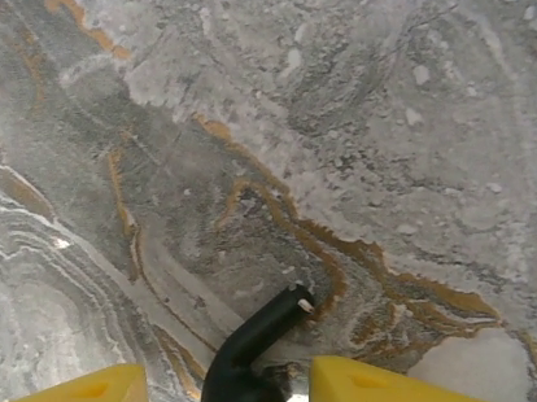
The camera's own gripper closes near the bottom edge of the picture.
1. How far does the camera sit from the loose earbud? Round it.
4in
